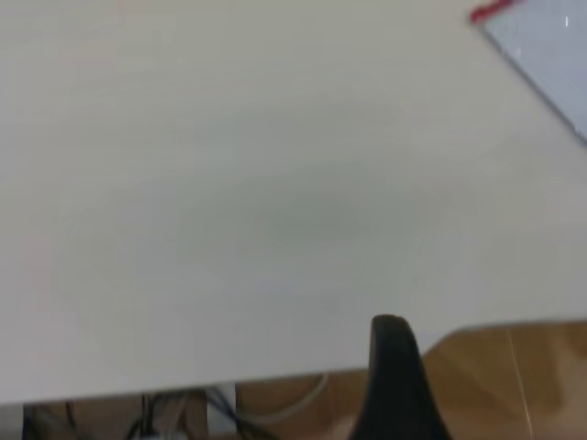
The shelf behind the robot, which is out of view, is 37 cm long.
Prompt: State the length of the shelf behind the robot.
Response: 37 cm

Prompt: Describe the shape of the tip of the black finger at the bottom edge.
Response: Narrow with a rounded end

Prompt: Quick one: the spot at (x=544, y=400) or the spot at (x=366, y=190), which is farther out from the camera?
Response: spot at (x=544, y=400)

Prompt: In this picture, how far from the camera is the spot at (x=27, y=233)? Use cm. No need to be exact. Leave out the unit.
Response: 47

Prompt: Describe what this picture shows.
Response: A blurry view looking down at a white tabletop with a grey and red item in the upper right corner, a black gripper finger at the bottom, and cables and a brown surface below the table's edge.

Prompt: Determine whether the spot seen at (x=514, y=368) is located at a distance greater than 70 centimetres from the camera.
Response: yes

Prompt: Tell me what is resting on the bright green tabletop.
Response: The tabletop is white rather than green, and a grey item with a red part rests at its upper right.

